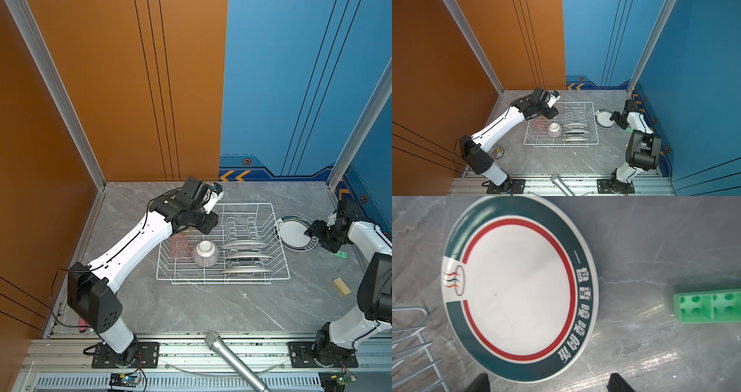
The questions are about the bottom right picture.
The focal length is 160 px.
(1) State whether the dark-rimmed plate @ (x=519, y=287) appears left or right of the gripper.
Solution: left
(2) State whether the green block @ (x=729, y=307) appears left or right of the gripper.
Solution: right
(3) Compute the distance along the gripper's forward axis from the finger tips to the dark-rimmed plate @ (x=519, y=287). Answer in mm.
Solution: 92
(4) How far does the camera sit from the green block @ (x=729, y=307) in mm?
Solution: 111
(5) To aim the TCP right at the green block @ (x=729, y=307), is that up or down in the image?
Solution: up
